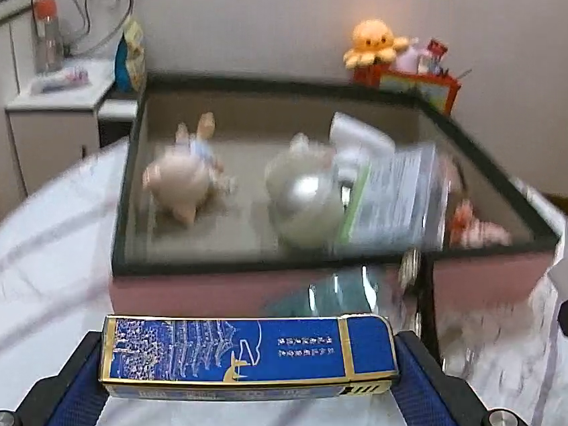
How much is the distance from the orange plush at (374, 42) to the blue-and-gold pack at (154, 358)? They're about 50.4 in apart.
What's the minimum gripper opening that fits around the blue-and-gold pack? 0.8 in
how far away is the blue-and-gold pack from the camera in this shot Approximately 3.9 in.
